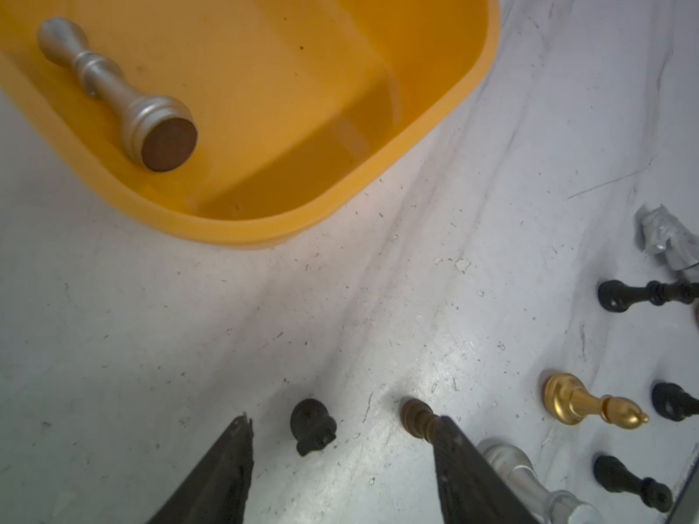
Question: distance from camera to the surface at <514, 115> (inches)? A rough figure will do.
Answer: 8 inches.

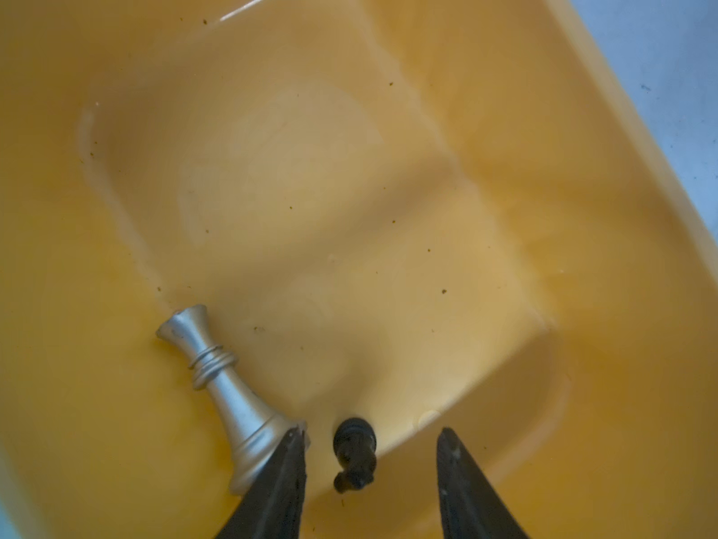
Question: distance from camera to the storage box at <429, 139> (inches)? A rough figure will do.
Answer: 5 inches.

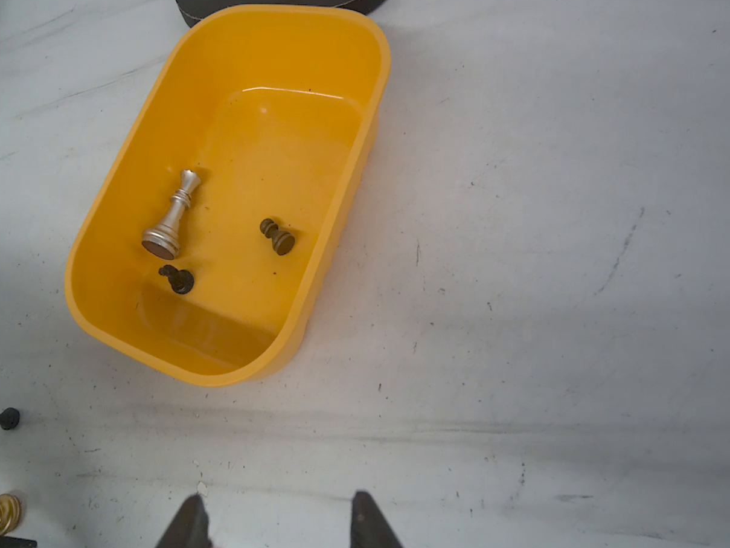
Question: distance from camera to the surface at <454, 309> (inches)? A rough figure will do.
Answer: 11 inches.

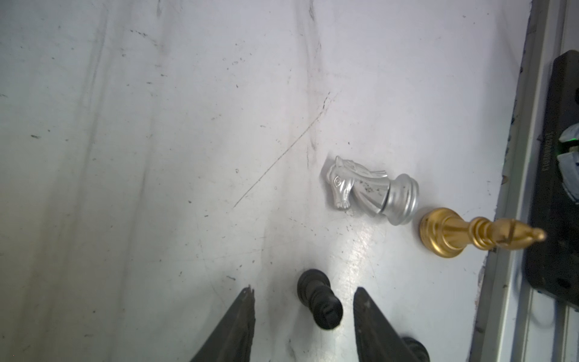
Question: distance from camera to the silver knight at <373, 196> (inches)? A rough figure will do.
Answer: 4 inches.

